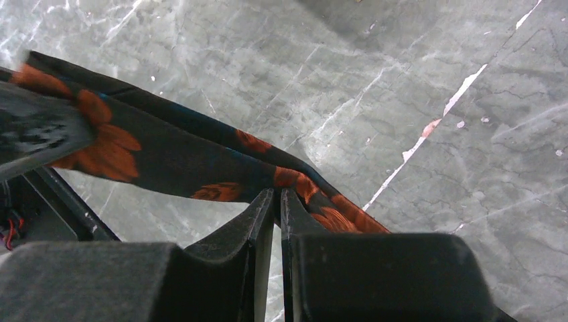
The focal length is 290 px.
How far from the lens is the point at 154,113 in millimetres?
108

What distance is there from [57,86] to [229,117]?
0.292ft

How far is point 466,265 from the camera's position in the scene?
0.031 metres

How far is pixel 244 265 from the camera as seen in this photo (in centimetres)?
6.2

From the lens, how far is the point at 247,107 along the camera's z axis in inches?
6.35

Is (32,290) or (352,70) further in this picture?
(352,70)

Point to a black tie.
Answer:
(167,151)

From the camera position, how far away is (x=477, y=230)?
0.127 metres

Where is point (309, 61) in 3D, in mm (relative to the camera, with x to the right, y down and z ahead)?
(10, -49, 145)

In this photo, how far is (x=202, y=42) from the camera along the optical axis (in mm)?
167

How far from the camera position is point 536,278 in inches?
4.76

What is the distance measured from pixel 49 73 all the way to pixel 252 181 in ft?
0.263

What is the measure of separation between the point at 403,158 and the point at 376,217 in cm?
3.1

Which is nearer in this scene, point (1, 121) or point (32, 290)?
point (32, 290)

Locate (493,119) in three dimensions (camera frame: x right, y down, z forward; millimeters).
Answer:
(85, -17, 120)

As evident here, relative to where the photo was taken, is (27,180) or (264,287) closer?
(264,287)

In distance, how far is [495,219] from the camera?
124 mm

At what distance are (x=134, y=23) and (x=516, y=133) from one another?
217 millimetres
